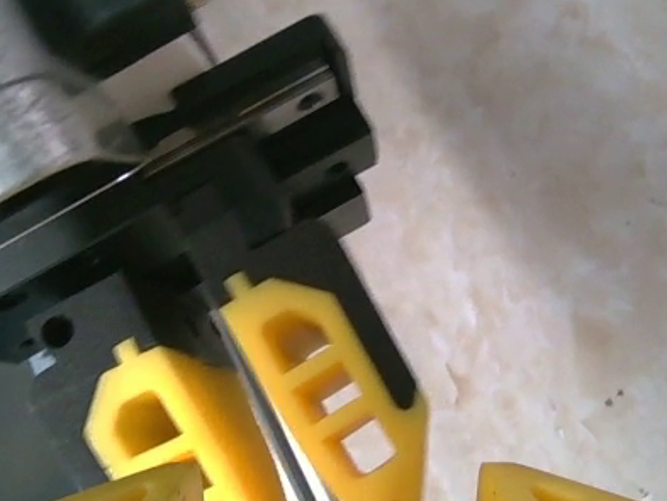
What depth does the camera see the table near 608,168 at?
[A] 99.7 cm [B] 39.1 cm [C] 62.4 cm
[B] 39.1 cm
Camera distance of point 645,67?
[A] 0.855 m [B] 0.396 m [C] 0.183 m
[B] 0.396 m
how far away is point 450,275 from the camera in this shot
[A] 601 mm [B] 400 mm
[B] 400 mm
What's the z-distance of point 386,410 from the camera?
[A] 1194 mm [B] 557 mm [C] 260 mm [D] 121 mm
[D] 121 mm
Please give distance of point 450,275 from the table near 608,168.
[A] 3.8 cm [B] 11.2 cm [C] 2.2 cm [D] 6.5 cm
[B] 11.2 cm
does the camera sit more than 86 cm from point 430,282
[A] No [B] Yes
[A] No
